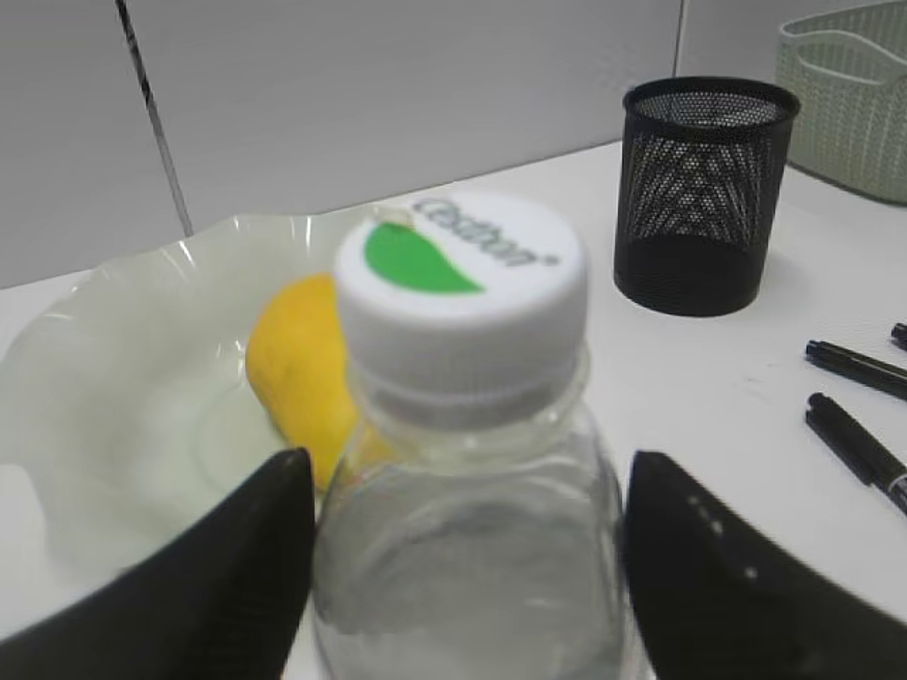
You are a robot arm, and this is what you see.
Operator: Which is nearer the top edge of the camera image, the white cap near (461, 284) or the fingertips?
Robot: the white cap near (461, 284)
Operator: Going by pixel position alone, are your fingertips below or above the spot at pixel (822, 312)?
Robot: below
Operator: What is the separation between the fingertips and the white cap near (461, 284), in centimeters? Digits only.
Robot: 6
